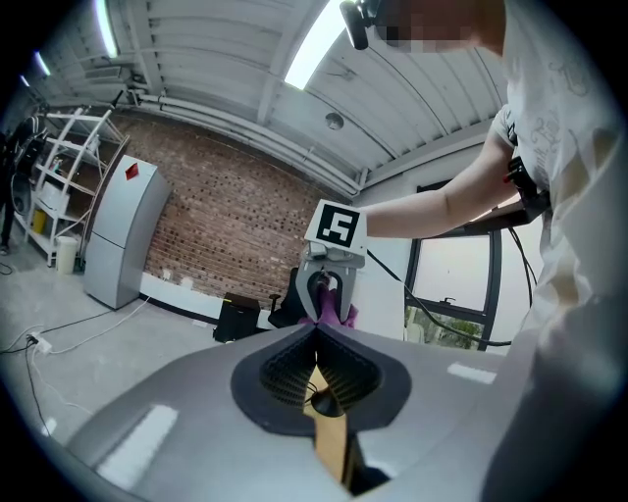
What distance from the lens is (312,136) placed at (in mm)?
1887

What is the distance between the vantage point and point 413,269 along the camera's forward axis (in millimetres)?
1526

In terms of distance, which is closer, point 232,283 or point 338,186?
point 232,283

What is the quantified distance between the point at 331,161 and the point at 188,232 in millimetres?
2343

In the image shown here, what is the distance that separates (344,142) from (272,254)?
191.8 cm

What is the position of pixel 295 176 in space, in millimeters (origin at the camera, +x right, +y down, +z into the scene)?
(-271, -1148, 2179)

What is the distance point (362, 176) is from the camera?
2.213 metres

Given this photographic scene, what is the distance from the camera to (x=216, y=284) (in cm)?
168.3

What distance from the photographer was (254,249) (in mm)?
1909

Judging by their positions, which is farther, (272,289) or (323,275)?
(272,289)

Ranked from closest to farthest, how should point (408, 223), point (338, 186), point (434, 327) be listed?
1. point (408, 223)
2. point (434, 327)
3. point (338, 186)

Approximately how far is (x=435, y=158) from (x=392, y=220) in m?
2.024

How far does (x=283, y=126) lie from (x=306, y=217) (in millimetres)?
1433

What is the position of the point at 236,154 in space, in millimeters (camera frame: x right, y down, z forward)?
(-1093, -1377, 1776)

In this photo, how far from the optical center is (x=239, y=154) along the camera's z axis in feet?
5.884

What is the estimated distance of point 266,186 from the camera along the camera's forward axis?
77.85 inches

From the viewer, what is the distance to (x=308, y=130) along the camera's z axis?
1795 mm

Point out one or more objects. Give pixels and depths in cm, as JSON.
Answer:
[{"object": "cloth", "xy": [328, 308], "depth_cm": 23.3}]
